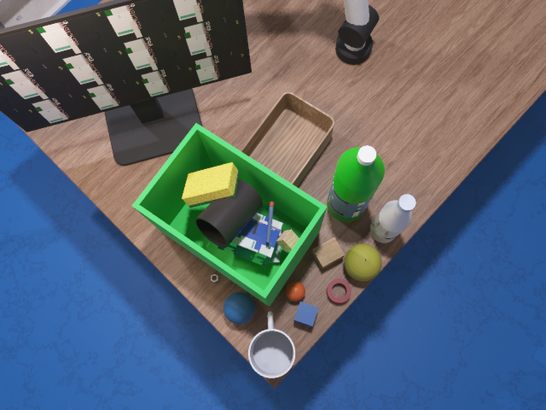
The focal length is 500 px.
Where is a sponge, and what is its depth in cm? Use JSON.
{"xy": [211, 184], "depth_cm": 94.6}
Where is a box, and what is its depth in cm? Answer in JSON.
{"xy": [255, 240], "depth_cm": 101.8}
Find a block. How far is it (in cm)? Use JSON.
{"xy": [306, 313], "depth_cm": 104.4}
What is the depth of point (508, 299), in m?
1.67
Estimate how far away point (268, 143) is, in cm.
118.6
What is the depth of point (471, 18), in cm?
126.5
